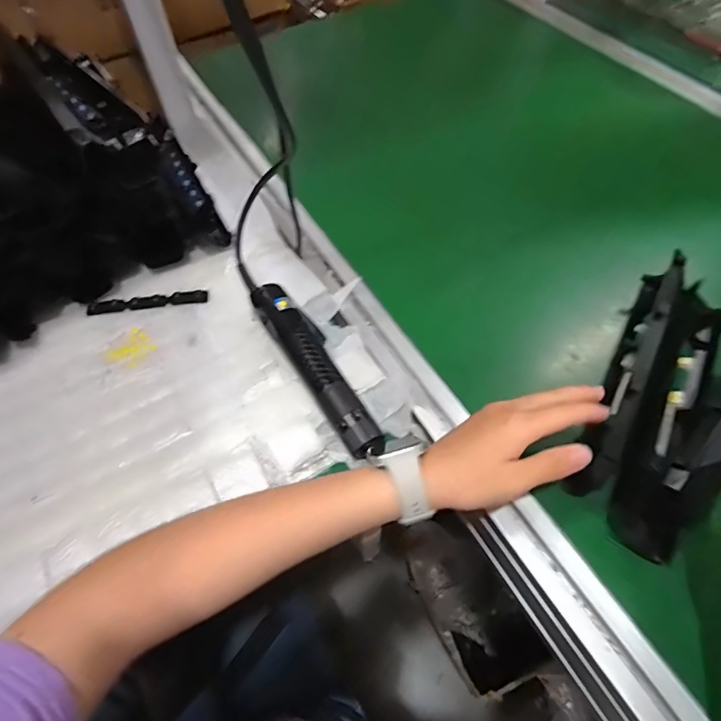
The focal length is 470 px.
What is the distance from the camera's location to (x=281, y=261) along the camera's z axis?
1.726 ft

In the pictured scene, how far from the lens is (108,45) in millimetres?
977

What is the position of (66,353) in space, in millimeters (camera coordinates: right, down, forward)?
(-294, -7, 471)

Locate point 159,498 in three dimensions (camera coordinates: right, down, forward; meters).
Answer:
(-0.166, 0.114, 0.390)

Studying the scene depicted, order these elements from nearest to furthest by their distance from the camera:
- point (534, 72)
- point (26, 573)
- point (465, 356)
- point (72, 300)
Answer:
1. point (26, 573)
2. point (72, 300)
3. point (465, 356)
4. point (534, 72)

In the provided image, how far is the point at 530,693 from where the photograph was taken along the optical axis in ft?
2.978

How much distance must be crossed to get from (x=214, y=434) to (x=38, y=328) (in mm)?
234

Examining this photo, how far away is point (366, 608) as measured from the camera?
102.4cm

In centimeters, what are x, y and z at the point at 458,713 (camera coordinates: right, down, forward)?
(19.4, 70.0, 93.4)

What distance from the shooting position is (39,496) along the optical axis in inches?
15.30

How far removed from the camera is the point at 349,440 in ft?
1.276

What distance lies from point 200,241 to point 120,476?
269mm

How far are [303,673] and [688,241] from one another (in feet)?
2.365

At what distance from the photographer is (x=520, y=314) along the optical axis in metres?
0.721

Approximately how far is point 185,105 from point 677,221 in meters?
0.696

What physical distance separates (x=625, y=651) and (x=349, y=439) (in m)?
0.254

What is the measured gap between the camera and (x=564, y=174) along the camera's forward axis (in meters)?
0.661

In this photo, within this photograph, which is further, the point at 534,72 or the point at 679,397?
the point at 534,72

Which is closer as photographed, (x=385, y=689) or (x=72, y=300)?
(x=72, y=300)

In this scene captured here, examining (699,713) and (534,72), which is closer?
(699,713)

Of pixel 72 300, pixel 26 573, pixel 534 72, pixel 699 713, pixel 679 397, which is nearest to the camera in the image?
pixel 699 713

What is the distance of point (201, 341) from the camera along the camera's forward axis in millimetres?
476

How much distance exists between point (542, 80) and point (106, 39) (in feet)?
2.880
